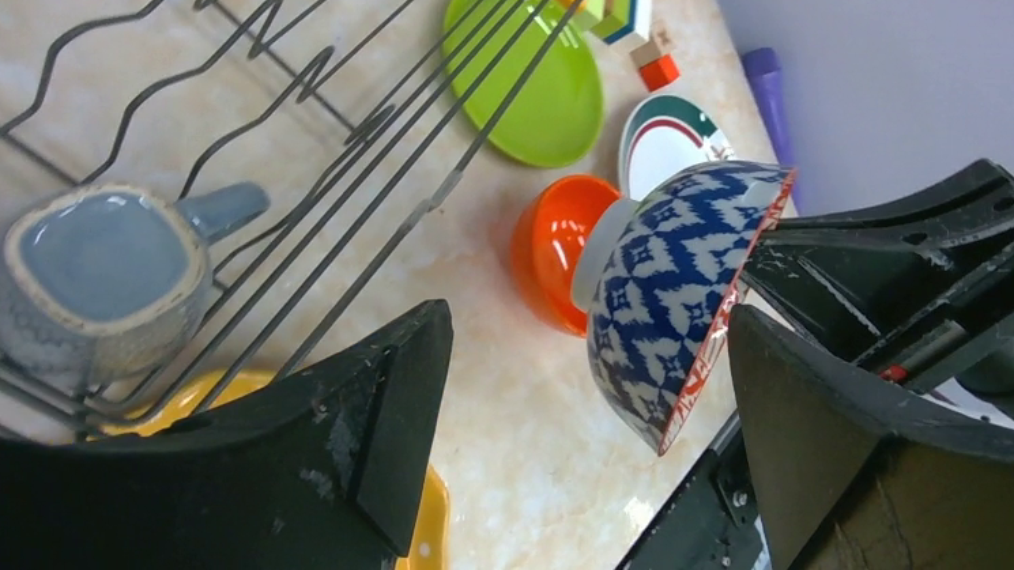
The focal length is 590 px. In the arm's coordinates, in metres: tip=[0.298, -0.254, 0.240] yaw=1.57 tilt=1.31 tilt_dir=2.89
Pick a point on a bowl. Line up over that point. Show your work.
Bowl: pixel (569, 206)
Where the gripper would land: (296, 385)
Gap right in the image ≈ 0.149 m
Gap up in the image ≈ 0.131 m
Image right, in the arm's axes = (cos(yaw), sin(yaw)) = (cos(1.57), sin(1.57)) = (0.001, 1.000)
Image up, in the arm's axes = (-sin(yaw), cos(yaw)) = (-1.000, 0.001)
Move = gap right * image right + gap up * image up = 0.149 * (0.001, 1.000) + 0.131 * (-1.000, 0.001) = (-0.131, 0.149) m
Goal = tip + move = (0.298, -0.254) + (-0.131, 0.149) = (0.167, -0.105) m
Length of the move = sqrt((-0.131)^2 + 0.149^2) = 0.198 m
Lined up before moving (within 0.02 m)? 0.198 >= 0.02, so no
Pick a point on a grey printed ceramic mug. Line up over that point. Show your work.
Grey printed ceramic mug: pixel (105, 264)
Where the gripper would land: (296, 385)
Gap right in the image ≈ -0.094 m
Gap up in the image ≈ 0.019 m
Image right, in the arm's axes = (cos(yaw), sin(yaw)) = (cos(1.57), sin(1.57)) = (0.001, 1.000)
Image up, in the arm's axes = (-sin(yaw), cos(yaw)) = (-1.000, 0.001)
Move = gap right * image right + gap up * image up = -0.094 * (0.001, 1.000) + 0.019 * (-1.000, 0.001) = (-0.019, -0.094) m
Goal = tip + move = (0.298, -0.254) + (-0.019, -0.094) = (0.279, -0.348) m
Length of the move = sqrt((-0.019)^2 + (-0.094)^2) = 0.096 m
Lined up before moving (within 0.02 m)? 0.096 >= 0.02, so no
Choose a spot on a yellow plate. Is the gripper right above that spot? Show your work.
Yellow plate: pixel (429, 542)
Where the gripper would land: (296, 385)
Gap right in the image ≈ 0.076 m
Gap up in the image ≈ -0.079 m
Image right, in the arm's axes = (cos(yaw), sin(yaw)) = (cos(1.57), sin(1.57)) = (0.001, 1.000)
Image up, in the arm's axes = (-sin(yaw), cos(yaw)) = (-1.000, 0.001)
Move = gap right * image right + gap up * image up = 0.076 * (0.001, 1.000) + (-0.079) * (-1.000, 0.001) = (0.079, 0.076) m
Goal = tip + move = (0.298, -0.254) + (0.079, 0.076) = (0.377, -0.178) m
Length of the move = sqrt(0.079^2 + 0.076^2) = 0.110 m
Lined up (within 0.02 m)? 0.110 >= 0.02, so no
